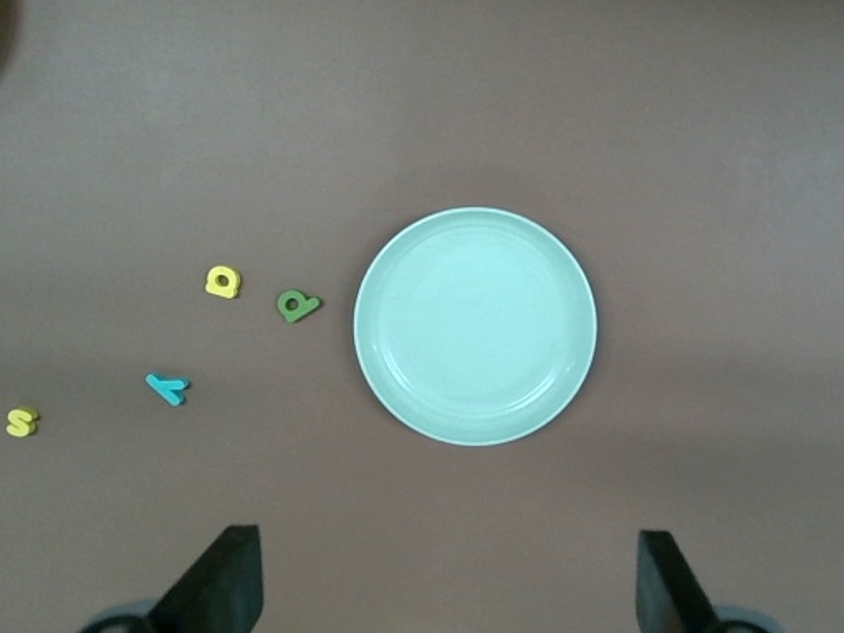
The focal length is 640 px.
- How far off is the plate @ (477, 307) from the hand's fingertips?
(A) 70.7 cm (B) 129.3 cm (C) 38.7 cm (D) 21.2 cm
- C
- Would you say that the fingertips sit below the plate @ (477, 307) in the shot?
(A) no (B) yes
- B
